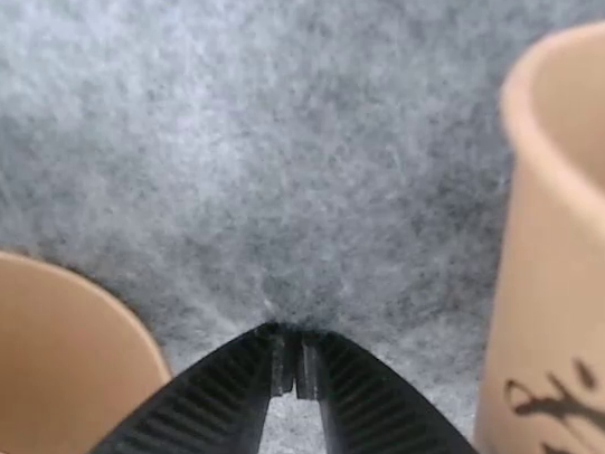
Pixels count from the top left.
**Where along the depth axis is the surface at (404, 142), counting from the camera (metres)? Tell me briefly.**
Roughly 0.157m from the viewpoint.

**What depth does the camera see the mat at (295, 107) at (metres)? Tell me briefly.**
The camera is 0.154m from the mat at (295, 107).

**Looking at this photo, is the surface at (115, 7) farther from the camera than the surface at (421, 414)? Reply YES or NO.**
YES

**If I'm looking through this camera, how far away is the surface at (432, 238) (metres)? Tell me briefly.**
Maybe 0.170m.

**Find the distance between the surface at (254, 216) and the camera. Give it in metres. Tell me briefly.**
0.170m from the camera.

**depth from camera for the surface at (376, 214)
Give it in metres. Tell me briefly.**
It's roughly 0.167m from the lens.

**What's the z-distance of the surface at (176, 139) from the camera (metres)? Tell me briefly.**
Around 0.159m.

